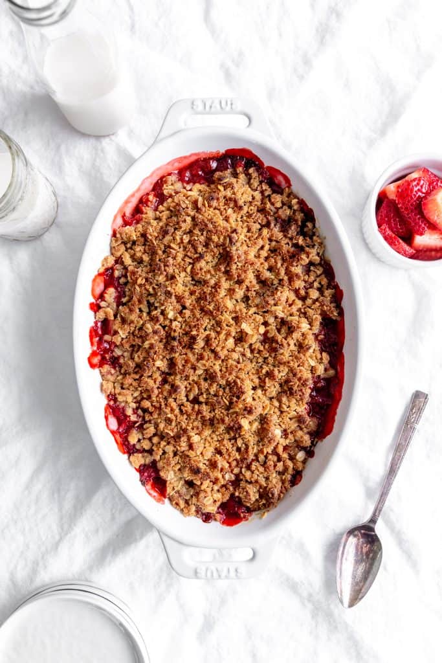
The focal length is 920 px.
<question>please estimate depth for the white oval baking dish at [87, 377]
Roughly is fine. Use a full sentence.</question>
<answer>The scene depth at the white oval baking dish at [87, 377] is 69 cm.</answer>
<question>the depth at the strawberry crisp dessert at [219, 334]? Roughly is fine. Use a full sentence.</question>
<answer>The z-distance from the camera to the strawberry crisp dessert at [219, 334] is 69 cm.</answer>
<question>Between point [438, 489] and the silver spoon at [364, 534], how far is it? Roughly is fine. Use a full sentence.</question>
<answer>Point [438, 489] lies at a distance from the silver spoon at [364, 534] of about 7 cm.</answer>
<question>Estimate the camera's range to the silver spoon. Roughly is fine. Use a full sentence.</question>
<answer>The silver spoon appears at a camera distance of 76 cm.</answer>
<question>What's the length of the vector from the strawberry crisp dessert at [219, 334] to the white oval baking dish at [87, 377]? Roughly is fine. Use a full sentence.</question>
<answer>The 3D distance between the strawberry crisp dessert at [219, 334] and the white oval baking dish at [87, 377] comes to 10 cm.</answer>
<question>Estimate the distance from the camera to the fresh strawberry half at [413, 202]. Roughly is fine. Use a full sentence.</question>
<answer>From where the picture was taken, the fresh strawberry half at [413, 202] is about 73 cm away.</answer>
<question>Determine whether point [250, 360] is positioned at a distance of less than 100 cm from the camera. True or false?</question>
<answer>true</answer>
